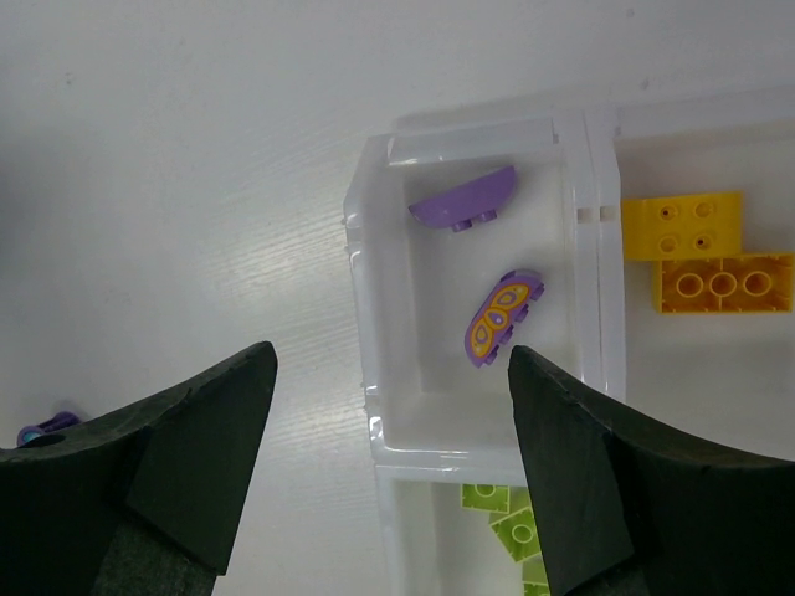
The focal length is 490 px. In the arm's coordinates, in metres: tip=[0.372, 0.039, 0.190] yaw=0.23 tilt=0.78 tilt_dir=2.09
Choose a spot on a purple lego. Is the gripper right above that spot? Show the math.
Purple lego: at (476, 199)
Going straight down, the gripper lands at: (474, 291)
Gap right in the picture: about 0.006 m
Gap up in the picture: about 0.055 m
Picture right, in the arm's axes = (cos(yaw), sin(yaw)) = (cos(0.23), sin(0.23)) = (0.974, 0.228)
Picture up, in the arm's axes = (-sin(yaw), cos(yaw)) = (-0.228, 0.974)
Move = gap right * picture right + gap up * picture up = 0.006 * (0.974, 0.228) + 0.055 * (-0.228, 0.974) = (-0.007, 0.055) m
New position = tip + move = (0.372, 0.039) + (-0.007, 0.055) = (0.365, 0.094) m
Length of the move = sqrt((-0.007)^2 + 0.055^2) = 0.055 m
Lined up (within 0.02 m)? 0.055 >= 0.02, so no
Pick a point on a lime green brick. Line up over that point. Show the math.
Lime green brick: at (485, 497)
Going straight down, the gripper lands at: (474, 291)
Gap right in the picture: about 0.012 m
Gap up in the picture: about -0.129 m
Picture right, in the arm's axes = (cos(yaw), sin(yaw)) = (cos(0.23), sin(0.23)) = (0.974, 0.228)
Picture up, in the arm's axes = (-sin(yaw), cos(yaw)) = (-0.228, 0.974)
Move = gap right * picture right + gap up * picture up = 0.012 * (0.974, 0.228) + (-0.129) * (-0.228, 0.974) = (0.041, -0.123) m
New position = tip + move = (0.372, 0.039) + (0.041, -0.123) = (0.413, -0.084) m
Length of the move = sqrt(0.041^2 + (-0.123)^2) = 0.130 m
Lined up before moving (within 0.02 m)? 0.130 >= 0.02, so no
